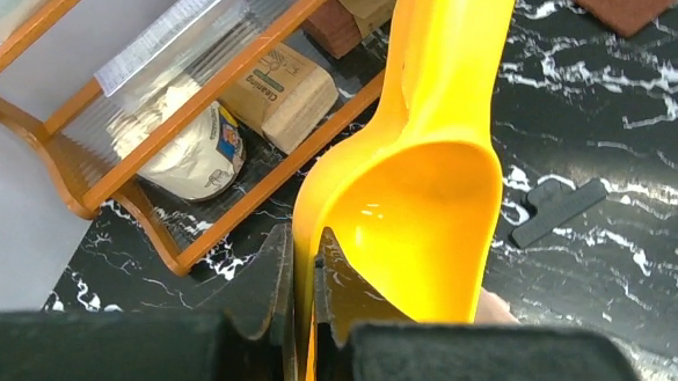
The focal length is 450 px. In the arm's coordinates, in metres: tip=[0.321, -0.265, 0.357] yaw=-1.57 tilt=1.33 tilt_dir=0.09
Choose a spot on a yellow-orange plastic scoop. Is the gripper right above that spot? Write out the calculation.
Yellow-orange plastic scoop: pixel (408, 190)
Spot straight below the gripper: (422, 343)
Offset right in the picture ≈ 0.036 m (as if seen from straight overhead; perspective puts the point's pixel left of the landing spot)
Offset up in the picture ≈ 0.012 m
Picture right, in the arm's axes = (cos(yaw), sin(yaw)) = (cos(-1.57), sin(-1.57)) = (0.001, -1.000)
Picture up, in the arm's axes = (-sin(yaw), cos(yaw)) = (1.000, 0.001)
Move = offset right × picture right + offset up × picture up = 0.036 × (0.001, -1.000) + 0.012 × (1.000, 0.001) = (0.012, -0.036) m
Target = tip + move = (0.321, -0.265) + (0.012, -0.036) = (0.333, -0.301) m
Distance to move = √(0.012² + (-0.036)²) = 0.038 m
Lined up (within 0.02 m)? 0.038 ≥ 0.02, so no
